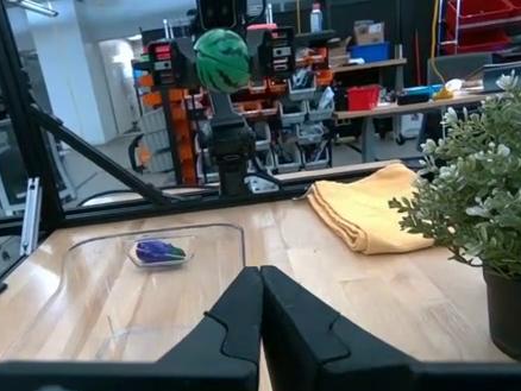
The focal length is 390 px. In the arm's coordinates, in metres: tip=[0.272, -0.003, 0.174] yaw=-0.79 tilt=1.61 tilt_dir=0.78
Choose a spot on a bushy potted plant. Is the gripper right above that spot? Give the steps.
Bushy potted plant: at (502, 203)
Spot straight below the gripper: below the image
Offset right in the image ≈ 0.153 m
Offset up in the image ≈ 0.119 m
Image right, in the arm's axes = (cos(yaw), sin(yaw)) = (cos(-0.79), sin(-0.79)) = (0.704, -0.710)
Image up, in the arm's axes = (-sin(yaw), cos(yaw)) = (0.710, 0.704)
Move = offset right × image right + offset up × image up = 0.153 × (0.704, -0.710) + 0.119 × (0.710, 0.704) = (0.192, -0.025) m
Target = tip + move = (0.272, -0.003) + (0.192, -0.025) = (0.464, -0.028) m
Distance to move = √(0.192² + (-0.025)²) = 0.194 m
Lined up (within 0.02 m)? 0.194 ≥ 0.02, so no
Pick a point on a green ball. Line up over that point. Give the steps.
Green ball: at (223, 57)
Spot straight below the gripper: below the image
Offset right in the image ≈ 0.002 m
Offset up in the image ≈ 0.306 m
Image right, in the arm's axes = (cos(yaw), sin(yaw)) = (cos(-0.79), sin(-0.79)) = (0.704, -0.710)
Image up, in the arm's axes = (-sin(yaw), cos(yaw)) = (0.710, 0.704)
Move = offset right × image right + offset up × image up = 0.002 × (0.704, -0.710) + 0.306 × (0.710, 0.704) = (0.219, 0.214) m
Target = tip + move = (0.272, -0.003) + (0.219, 0.214) = (0.491, 0.211) m
Distance to move = √(0.219² + 0.214²) = 0.306 m
Lined up before the move (within 0.02 m)? 0.306 ≥ 0.02, so no
